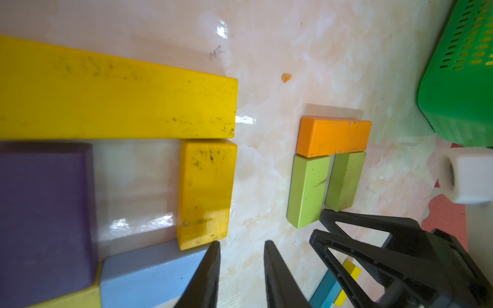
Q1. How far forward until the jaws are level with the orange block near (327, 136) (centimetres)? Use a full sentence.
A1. The approach depth from the fingertips to the orange block near (327, 136) is about 6.8 centimetres.

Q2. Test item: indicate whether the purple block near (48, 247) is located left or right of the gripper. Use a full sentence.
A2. The side of the gripper that the purple block near (48, 247) is on is the left.

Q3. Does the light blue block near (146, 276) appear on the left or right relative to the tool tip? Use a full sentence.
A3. The light blue block near (146, 276) is positioned to the gripper's left.

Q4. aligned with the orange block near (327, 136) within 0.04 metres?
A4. No.

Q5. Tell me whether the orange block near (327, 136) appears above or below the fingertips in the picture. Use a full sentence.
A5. The orange block near (327, 136) appears above the fingertips in the picture.

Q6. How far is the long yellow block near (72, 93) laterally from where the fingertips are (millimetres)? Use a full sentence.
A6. Relative to the jaws, the side-to-side position of the long yellow block near (72, 93) is 60 millimetres to the left.

